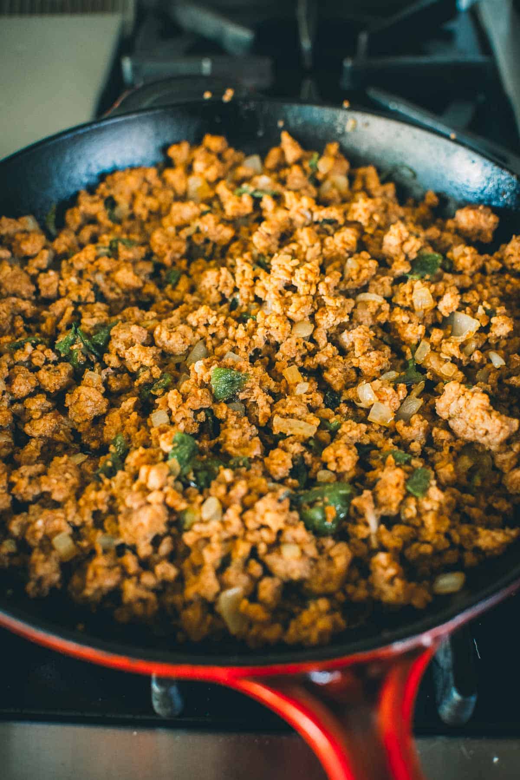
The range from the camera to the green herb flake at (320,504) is 39.5 centimeters.
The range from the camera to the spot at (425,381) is 45.1 centimeters.
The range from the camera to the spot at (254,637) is 36.8 centimeters.
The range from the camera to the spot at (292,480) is 40.6 centimeters.
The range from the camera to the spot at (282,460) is 40.6 centimeters.
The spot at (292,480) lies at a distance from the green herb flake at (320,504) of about 1.9 centimeters.
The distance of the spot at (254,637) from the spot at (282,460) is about 8.2 centimeters.
